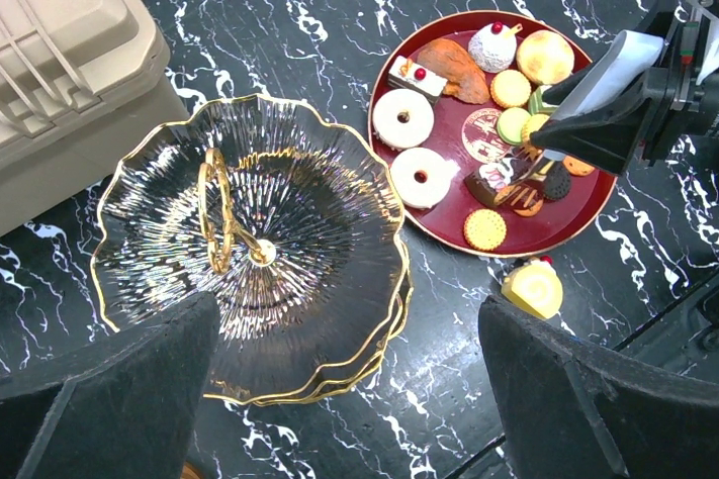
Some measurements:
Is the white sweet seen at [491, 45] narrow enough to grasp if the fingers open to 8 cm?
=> yes
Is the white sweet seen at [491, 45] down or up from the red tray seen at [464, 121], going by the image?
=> up
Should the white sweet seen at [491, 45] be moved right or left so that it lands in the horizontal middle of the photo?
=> left
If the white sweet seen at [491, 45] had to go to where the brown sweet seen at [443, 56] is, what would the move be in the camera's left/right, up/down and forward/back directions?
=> left by 5.8 cm, down by 1.3 cm and back by 0.1 cm
